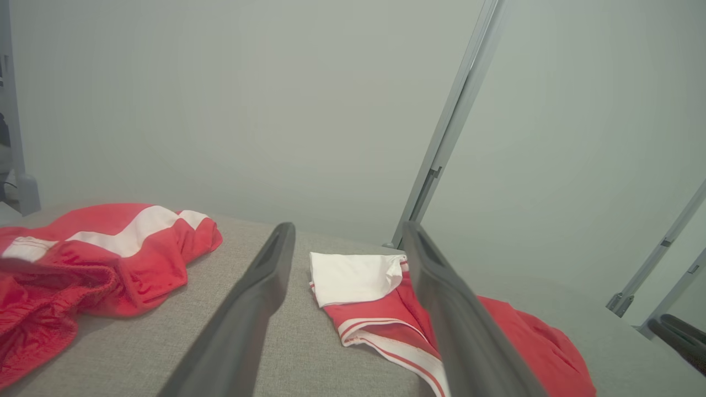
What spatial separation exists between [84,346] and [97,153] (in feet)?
2.003

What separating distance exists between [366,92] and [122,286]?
594mm

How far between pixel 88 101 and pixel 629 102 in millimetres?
1380

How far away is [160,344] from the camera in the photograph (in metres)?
0.214

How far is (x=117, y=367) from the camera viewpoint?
19.0 centimetres

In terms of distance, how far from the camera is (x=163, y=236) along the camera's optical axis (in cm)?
28.6

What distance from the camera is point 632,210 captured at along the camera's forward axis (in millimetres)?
890

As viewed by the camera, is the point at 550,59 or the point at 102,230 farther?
the point at 550,59

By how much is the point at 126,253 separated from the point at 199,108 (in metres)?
0.448

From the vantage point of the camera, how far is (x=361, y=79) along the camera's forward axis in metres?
0.635

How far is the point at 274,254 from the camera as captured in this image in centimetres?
8.6

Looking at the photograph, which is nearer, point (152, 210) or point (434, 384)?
point (434, 384)

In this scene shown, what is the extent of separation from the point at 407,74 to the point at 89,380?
2.362ft

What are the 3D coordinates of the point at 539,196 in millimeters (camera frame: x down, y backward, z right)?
(-45, -830, 575)

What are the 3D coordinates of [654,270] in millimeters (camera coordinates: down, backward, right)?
(231, -995, 1168)

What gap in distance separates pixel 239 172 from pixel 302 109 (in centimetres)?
22.1

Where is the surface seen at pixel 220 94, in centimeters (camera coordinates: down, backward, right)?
(-26.2, -59.8, -29.9)

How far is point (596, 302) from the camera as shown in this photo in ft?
1.858

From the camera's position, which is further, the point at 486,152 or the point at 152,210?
the point at 486,152

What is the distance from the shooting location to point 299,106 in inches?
25.06

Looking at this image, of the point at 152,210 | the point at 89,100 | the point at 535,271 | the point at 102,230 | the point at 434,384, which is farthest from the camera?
the point at 535,271

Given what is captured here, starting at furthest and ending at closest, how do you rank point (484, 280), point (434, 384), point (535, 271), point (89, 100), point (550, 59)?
1. point (535, 271)
2. point (550, 59)
3. point (89, 100)
4. point (484, 280)
5. point (434, 384)

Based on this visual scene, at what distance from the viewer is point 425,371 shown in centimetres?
26.1
